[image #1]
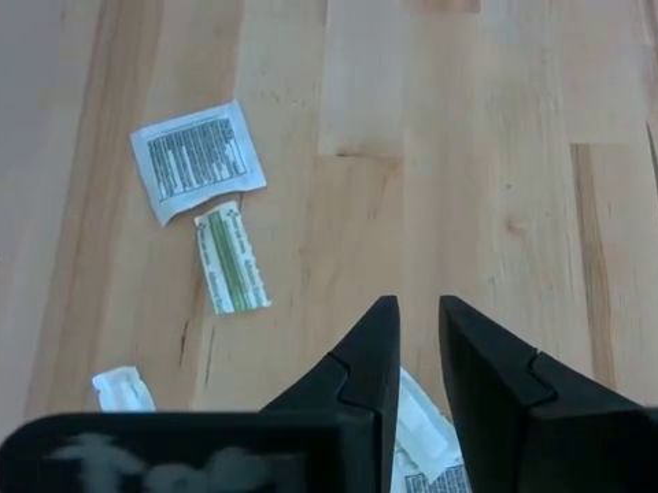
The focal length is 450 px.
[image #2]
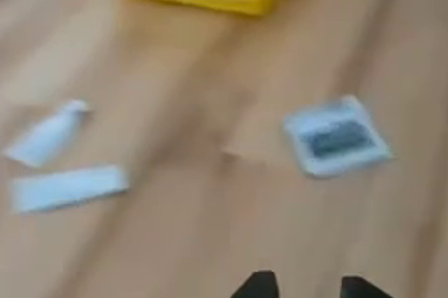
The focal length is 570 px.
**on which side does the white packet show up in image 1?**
left

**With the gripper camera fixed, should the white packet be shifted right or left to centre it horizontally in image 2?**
left

